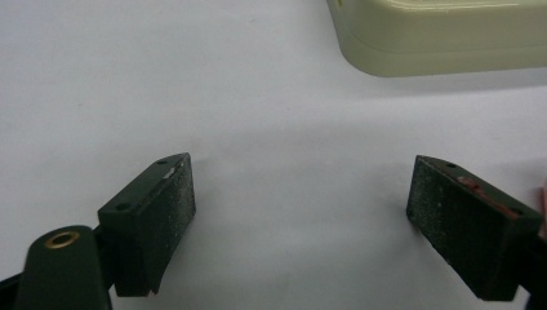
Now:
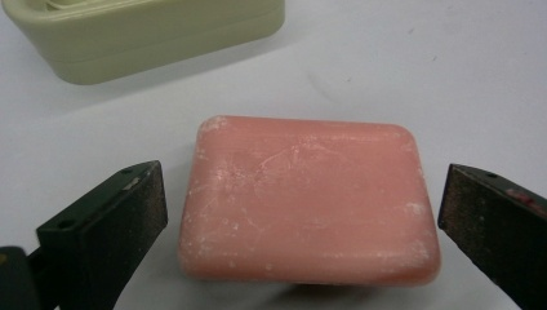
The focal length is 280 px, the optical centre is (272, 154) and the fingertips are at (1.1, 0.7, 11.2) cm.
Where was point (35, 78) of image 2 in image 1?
[328, 59]
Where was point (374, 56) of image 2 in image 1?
out of view
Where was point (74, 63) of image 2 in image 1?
[390, 54]
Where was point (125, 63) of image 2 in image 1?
[429, 64]
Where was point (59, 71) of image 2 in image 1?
[357, 58]
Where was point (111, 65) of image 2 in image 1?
[418, 62]
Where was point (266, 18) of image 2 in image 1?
out of view
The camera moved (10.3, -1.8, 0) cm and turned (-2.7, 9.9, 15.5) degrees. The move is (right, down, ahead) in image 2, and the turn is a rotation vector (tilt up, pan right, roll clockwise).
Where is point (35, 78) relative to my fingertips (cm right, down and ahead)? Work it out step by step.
In image 1: (328, 59)
Lens distortion: small
Without the rotation = (328, 59) rotated by (2.7, -9.9, -15.5) degrees = (251, 40)
Shift in x = 251 - 35 = 216 px
Pixels from centre = 251 - 272 = -21 px
Depth = (focal length * move right - pixels from centre * move ahead) / shift = (280 * 10.3 - (-21) * 0) / 216 = (2884 - 0) / 216 = 2884 / 216 = 13.4 cm
Right of the camera: about -11.5 cm
Down from the camera: about -3.7 cm
From the fingertips = (right, down, depth) - fingertips = (-11.5, -3.7, 13.4) - (1.1, 0.7, 11.2) = (-12.6, -4.4, 2.2) cm
Between the fingers? no
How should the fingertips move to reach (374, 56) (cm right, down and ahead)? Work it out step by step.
In image 1: out of view, so can't triangulate
Depth: about 14.9 cm
Right of the camera = (x - centre x) * depth / focal length = (374 - 272) * 14.9 / 280 = 5.4 cm
Down from the camera = (y - centre y) * depth / focal length = (56 - 154) * 14.9 / 280 = -5.2 cm
From the fingertips = (right, down, depth) - fingertips = (5.4, -5.2, 14.9) - (1.1, 0.7, 11.2) = (4.3, -5.9, 3.7) cm
Between the fingers? no
